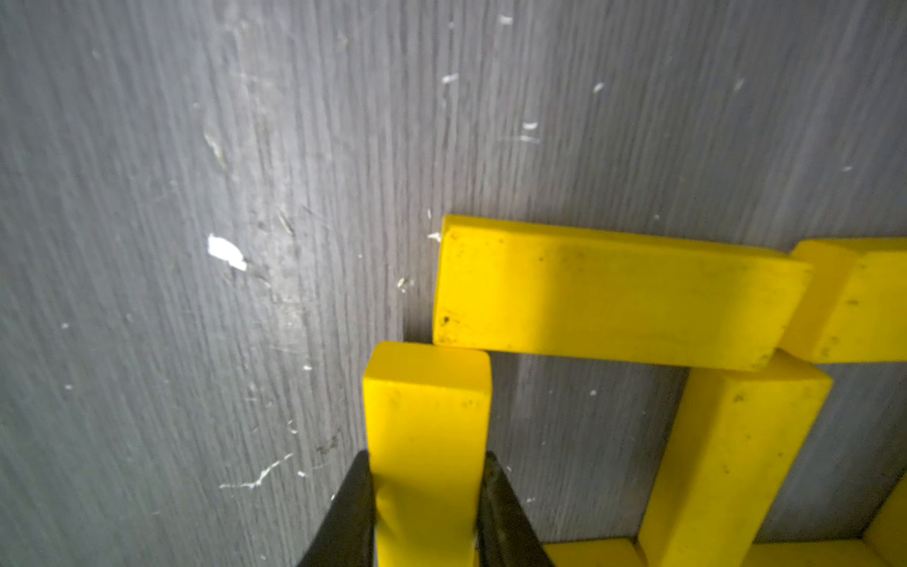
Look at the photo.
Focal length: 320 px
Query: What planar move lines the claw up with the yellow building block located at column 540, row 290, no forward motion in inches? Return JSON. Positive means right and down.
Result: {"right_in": 0.9, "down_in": -2.1}
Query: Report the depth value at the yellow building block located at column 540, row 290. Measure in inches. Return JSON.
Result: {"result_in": 2.9}
